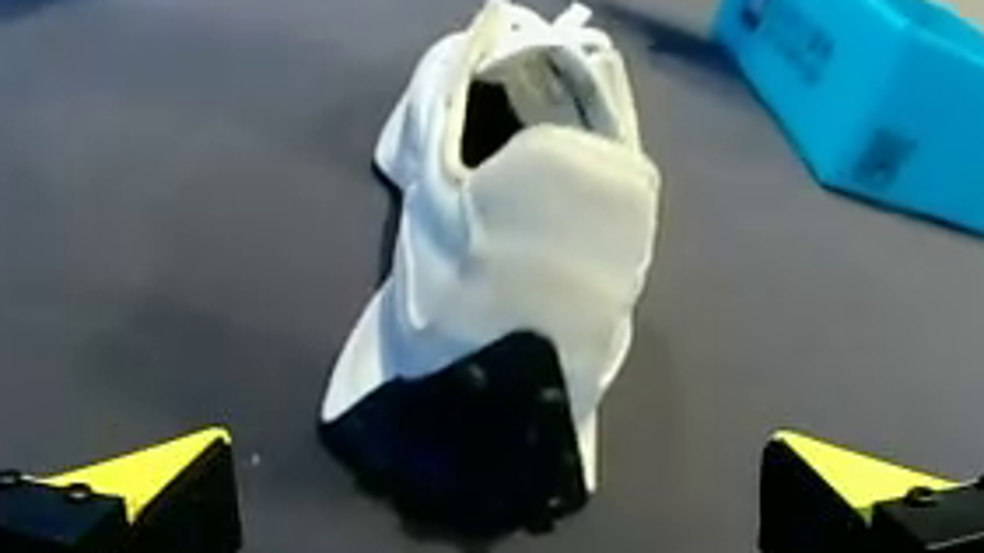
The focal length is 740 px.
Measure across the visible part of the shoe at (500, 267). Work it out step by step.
True span: about 16.7 cm
Edges: (448, 524), (550, 23)
Span in pixels = sqrt((550 - 448)^2 + (524 - 23)^2) = 511 px
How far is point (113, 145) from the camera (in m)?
0.317
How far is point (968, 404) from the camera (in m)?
0.336
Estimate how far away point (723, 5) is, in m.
0.806
